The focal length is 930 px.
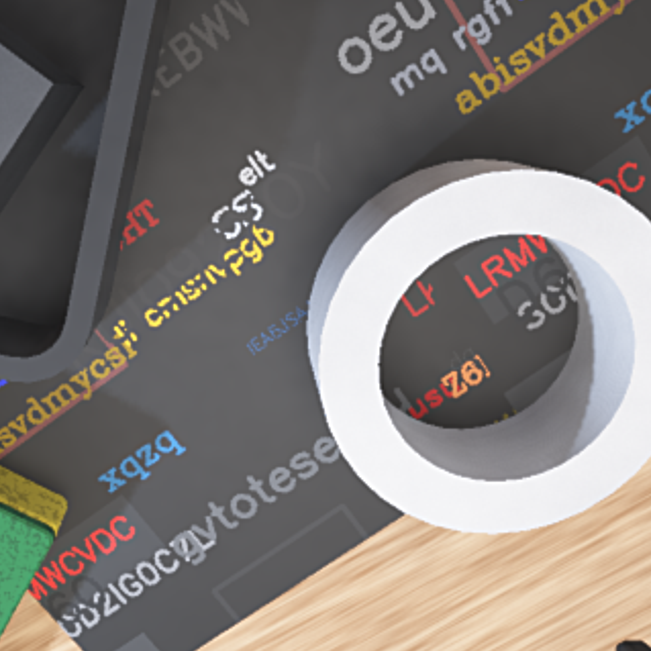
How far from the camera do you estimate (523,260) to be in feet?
1.06

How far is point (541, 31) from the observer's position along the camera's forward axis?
307mm

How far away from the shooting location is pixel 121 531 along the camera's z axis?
0.33 meters

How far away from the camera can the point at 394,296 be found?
273 millimetres

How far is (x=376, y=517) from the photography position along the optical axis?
34.1 cm

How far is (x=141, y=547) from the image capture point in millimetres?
336

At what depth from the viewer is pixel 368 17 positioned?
301 millimetres
